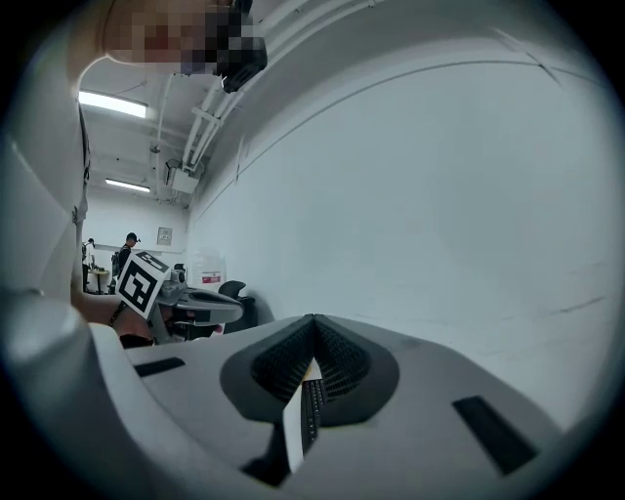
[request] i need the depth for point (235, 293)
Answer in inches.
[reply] It's roughly 29.5in from the lens.
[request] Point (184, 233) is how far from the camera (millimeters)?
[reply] The depth is 3795mm.
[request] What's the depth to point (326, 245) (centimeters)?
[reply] Looks like 60.2cm.
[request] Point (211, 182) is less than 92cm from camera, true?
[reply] No
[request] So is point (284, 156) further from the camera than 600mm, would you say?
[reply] Yes
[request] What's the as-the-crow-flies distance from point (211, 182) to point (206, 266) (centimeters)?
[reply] My estimate is 181.0cm.
